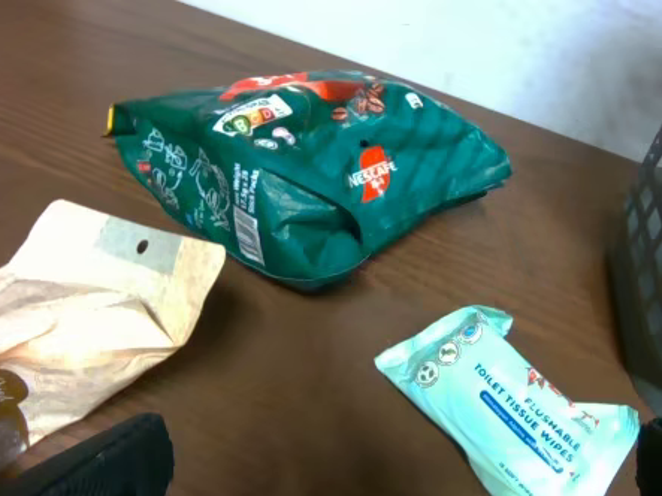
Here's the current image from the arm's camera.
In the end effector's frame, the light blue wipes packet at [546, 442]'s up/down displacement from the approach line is ten centimetres down.
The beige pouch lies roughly seventeen centimetres from the fingertips.
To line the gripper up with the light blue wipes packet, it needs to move seven centimetres to the right.
